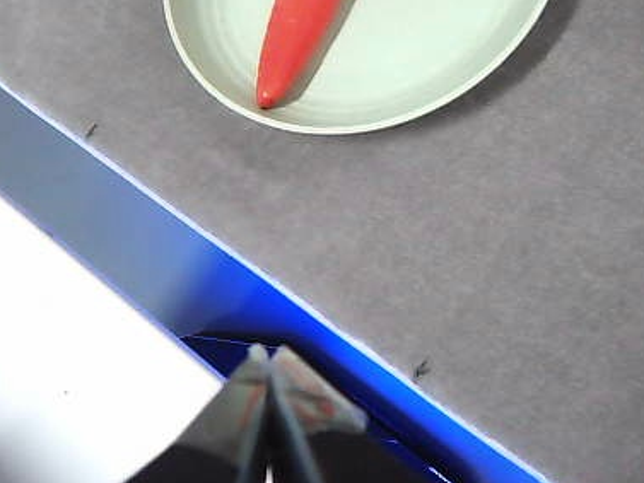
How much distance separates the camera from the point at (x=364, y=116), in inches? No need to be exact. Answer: 15 inches
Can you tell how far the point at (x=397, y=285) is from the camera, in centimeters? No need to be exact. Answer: 36 centimeters
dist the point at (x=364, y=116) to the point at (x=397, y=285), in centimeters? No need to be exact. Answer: 8 centimeters
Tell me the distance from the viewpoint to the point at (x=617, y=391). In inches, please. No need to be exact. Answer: 13 inches
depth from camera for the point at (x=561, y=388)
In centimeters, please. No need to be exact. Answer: 33 centimeters
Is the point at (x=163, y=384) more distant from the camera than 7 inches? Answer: yes
